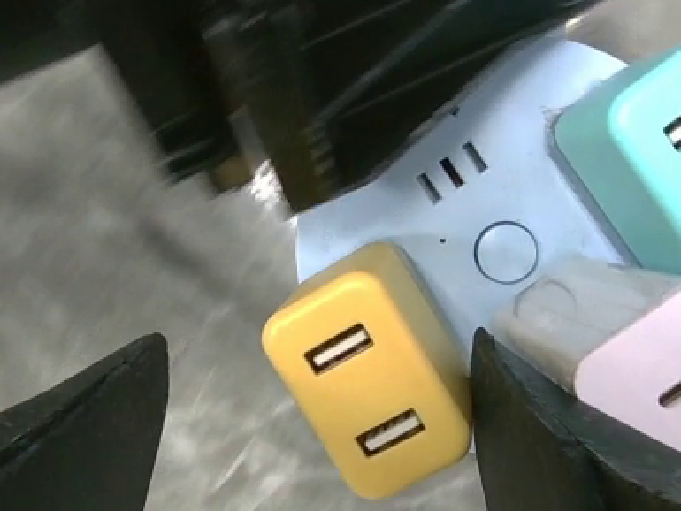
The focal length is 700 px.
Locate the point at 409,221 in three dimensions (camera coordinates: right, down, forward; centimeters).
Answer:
(1.7, -0.8, 17.0)

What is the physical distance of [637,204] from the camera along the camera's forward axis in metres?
0.12

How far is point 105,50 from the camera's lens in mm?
102

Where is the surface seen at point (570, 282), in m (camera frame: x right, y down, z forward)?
(0.047, 0.005, 0.141)

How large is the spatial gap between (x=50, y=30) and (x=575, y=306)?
0.10 metres

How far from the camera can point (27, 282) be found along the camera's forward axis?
24.4 centimetres

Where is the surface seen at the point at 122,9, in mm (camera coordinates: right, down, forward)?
(-31, -34, 98)

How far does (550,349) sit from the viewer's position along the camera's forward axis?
0.12 metres

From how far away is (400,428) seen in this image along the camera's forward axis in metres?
0.14

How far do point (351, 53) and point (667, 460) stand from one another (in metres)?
0.08

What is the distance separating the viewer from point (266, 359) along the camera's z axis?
223 millimetres

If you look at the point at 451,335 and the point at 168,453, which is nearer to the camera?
the point at 451,335

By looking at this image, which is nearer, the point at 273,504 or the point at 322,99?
the point at 322,99

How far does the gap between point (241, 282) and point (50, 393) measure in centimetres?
11.3

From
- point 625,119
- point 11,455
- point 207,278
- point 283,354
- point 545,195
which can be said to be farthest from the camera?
point 207,278

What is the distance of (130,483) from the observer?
12.4 cm

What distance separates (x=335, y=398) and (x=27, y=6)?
84mm

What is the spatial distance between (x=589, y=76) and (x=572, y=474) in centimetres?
10.2

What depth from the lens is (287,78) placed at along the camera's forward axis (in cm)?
10.3

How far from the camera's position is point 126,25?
0.10 meters

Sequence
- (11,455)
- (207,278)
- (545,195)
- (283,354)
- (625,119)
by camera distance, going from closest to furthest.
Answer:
1. (11,455)
2. (625,119)
3. (283,354)
4. (545,195)
5. (207,278)
